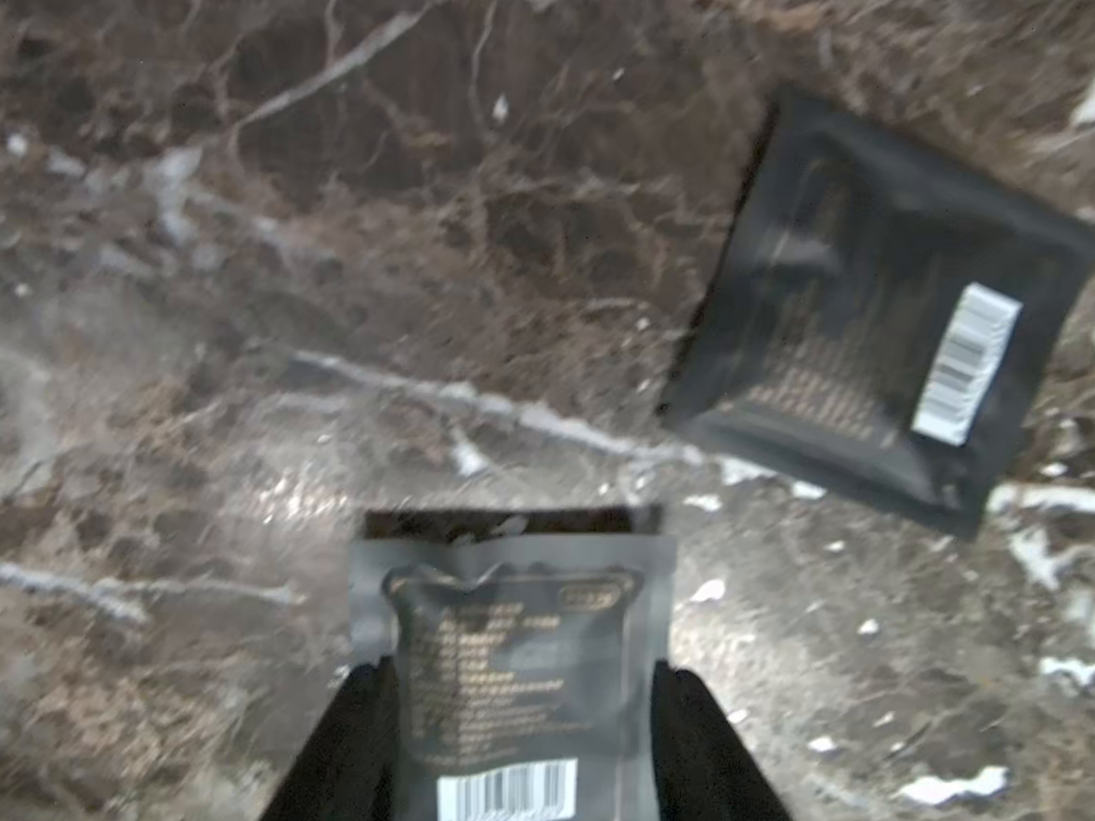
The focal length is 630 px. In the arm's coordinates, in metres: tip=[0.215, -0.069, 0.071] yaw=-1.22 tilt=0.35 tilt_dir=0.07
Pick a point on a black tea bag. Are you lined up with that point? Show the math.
Black tea bag: pixel (900, 276)
Spot straight below the gripper: (519, 539)
Gap right in the image ~ 0.090 m
Gap up in the image ~ 0.057 m
Image right, in the arm's axes = (cos(yaw), sin(yaw)) = (cos(-1.22), sin(-1.22)) = (0.344, -0.939)
Image up, in the arm's axes = (-sin(yaw), cos(yaw)) = (0.939, 0.344)
Move = gap right * image right + gap up * image up = 0.090 * (0.344, -0.939) + 0.057 * (0.939, 0.344) = (0.084, -0.065) m
Goal = tip + move = (0.215, -0.069) + (0.084, -0.065) = (0.299, -0.134) m
Distance to move = sqrt(0.084**2 + (-0.065)**2) = 0.106 m
Lined up (within 0.02 m)? 0.106 >= 0.02, so no
